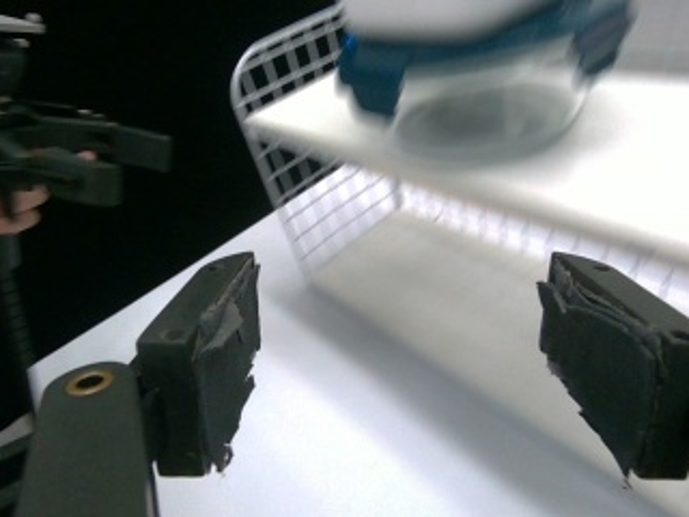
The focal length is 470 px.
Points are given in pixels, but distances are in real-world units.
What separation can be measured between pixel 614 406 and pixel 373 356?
36.5 cm

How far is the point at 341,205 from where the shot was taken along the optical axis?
24.70 inches

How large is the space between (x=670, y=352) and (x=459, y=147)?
22.3cm

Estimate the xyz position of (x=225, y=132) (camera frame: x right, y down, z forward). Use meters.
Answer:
(-0.300, -0.318, 1.193)

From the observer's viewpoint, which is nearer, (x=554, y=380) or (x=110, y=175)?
(x=110, y=175)

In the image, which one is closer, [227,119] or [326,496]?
[326,496]

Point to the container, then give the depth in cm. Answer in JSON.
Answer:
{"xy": [476, 65], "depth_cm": 21.8}

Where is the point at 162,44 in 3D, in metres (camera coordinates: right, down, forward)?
(-0.398, -0.470, 1.035)

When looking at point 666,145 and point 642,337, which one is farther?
point 666,145

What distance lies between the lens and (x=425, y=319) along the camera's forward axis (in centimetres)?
43.5

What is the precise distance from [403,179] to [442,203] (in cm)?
29.8

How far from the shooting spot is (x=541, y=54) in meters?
0.21

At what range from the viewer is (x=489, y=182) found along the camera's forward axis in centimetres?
24.9

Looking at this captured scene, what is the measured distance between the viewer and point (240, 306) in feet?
0.30

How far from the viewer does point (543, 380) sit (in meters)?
0.36

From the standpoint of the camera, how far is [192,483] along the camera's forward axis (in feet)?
1.26

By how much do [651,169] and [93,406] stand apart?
0.25 meters

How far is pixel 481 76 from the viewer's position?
0.23 metres
